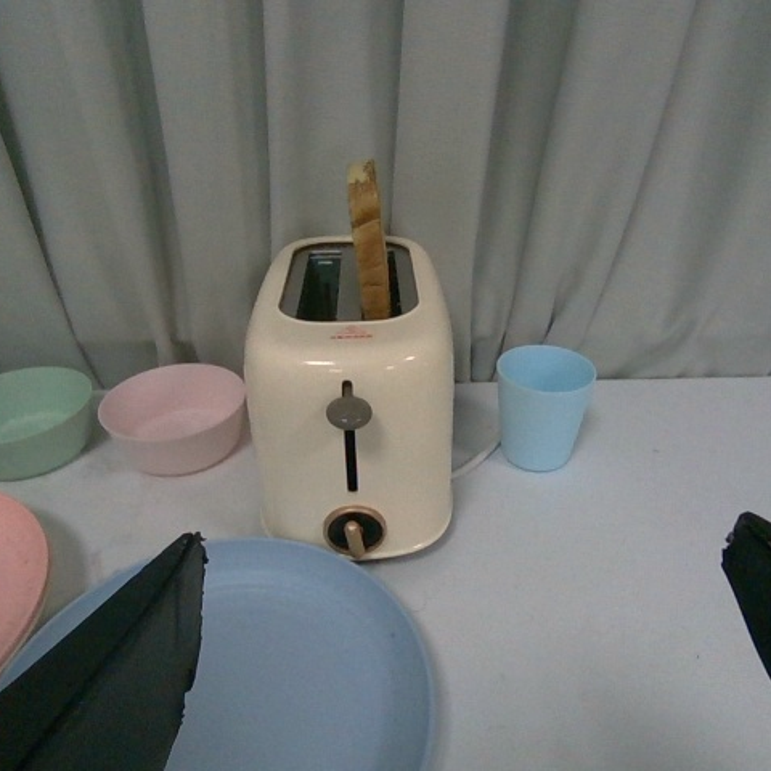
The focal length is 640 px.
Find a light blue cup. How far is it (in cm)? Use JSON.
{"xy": [542, 376], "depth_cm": 54.1}
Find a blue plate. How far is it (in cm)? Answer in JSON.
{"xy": [314, 665], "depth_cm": 36.8}
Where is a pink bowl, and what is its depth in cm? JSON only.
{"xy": [174, 418], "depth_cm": 58.2}
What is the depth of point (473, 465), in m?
0.53
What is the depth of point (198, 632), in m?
0.10
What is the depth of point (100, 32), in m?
0.43
